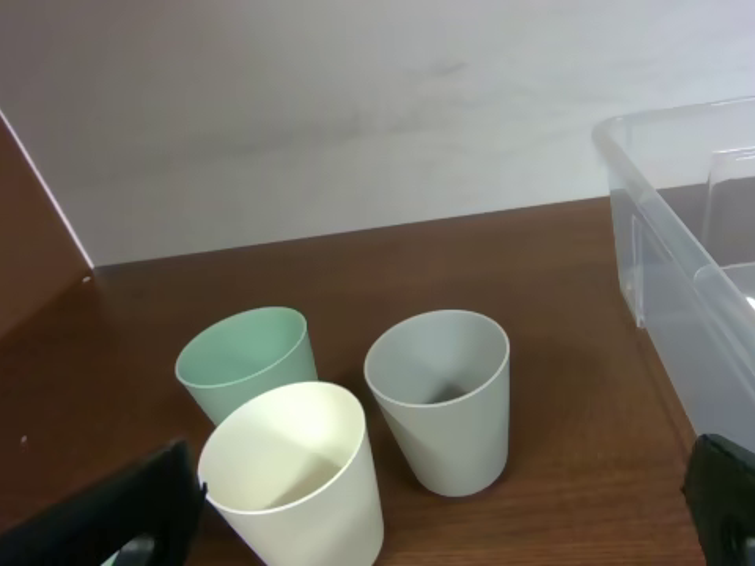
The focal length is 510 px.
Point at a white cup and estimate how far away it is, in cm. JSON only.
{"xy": [438, 359], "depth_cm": 31.0}
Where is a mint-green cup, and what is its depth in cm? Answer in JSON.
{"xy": [249, 356], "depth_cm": 34.5}
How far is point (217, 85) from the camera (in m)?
0.581
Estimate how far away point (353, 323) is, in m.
0.466
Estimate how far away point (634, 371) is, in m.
0.350
